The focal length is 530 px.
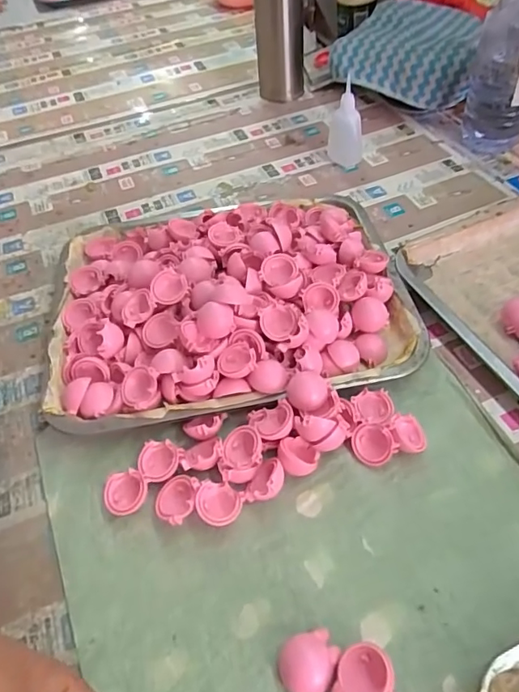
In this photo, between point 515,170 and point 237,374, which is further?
point 515,170

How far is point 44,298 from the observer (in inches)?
19.88

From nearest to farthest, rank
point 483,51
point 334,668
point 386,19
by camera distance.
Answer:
point 334,668 < point 483,51 < point 386,19

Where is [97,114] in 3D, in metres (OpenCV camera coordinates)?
(-0.231, -0.331, 0.737)

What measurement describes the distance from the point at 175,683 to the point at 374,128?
62.3 centimetres

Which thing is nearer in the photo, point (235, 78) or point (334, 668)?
point (334, 668)

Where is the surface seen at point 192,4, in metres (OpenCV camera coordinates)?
(-0.139, -0.708, 1.048)

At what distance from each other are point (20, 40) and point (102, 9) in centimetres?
19.7

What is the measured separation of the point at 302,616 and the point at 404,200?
0.421 metres

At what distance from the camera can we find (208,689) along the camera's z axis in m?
0.301

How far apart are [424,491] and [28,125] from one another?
698mm

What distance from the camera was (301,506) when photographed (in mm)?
360

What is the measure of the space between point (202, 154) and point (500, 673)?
23.16 inches

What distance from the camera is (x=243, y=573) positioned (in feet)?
1.102

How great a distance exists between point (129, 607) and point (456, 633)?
0.190m

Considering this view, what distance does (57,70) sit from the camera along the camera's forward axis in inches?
33.01

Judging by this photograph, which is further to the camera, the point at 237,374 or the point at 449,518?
the point at 237,374

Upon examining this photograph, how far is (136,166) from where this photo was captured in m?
0.644

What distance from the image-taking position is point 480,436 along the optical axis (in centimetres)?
38.1

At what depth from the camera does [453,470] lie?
14.49 inches

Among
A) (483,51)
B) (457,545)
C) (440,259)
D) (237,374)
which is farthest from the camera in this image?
(483,51)

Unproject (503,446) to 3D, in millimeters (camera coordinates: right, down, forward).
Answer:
(173, 70, 376)

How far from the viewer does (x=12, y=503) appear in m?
0.378
